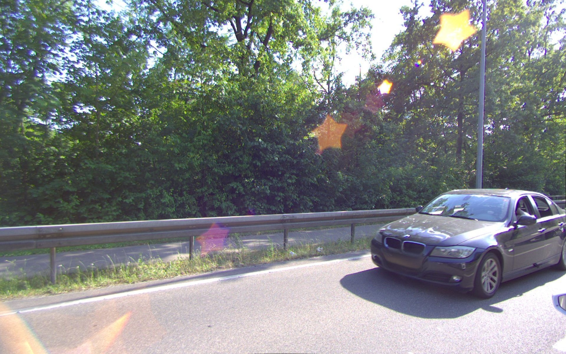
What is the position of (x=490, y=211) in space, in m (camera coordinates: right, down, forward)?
(4.56, 0.69, 6.44)

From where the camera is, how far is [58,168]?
7.85 meters

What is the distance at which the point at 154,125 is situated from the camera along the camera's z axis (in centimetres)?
1026

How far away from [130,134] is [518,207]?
10439 millimetres

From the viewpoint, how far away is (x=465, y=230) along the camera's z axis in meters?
5.55

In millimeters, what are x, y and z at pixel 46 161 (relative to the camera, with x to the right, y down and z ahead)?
(-6010, -428, 7308)

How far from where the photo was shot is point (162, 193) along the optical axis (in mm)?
8570

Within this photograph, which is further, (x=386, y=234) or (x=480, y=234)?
(x=386, y=234)

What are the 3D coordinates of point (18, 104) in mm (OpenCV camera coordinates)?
(-6920, -1857, 7535)

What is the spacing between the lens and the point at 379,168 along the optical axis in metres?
13.5

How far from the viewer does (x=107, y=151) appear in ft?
26.5

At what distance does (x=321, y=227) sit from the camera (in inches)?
368

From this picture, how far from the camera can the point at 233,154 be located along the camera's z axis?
33.1ft

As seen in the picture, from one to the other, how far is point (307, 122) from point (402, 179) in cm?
543

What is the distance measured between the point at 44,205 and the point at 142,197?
227 centimetres

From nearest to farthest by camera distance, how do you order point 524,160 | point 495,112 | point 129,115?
point 129,115 < point 495,112 < point 524,160

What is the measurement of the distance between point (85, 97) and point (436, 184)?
15.4 m

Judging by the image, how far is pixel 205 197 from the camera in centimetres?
1078

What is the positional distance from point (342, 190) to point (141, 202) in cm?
807

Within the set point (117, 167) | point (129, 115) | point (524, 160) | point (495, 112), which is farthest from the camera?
point (524, 160)

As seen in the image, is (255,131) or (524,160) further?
(524,160)

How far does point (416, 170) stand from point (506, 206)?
26.6 ft

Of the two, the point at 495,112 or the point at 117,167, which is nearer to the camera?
the point at 117,167
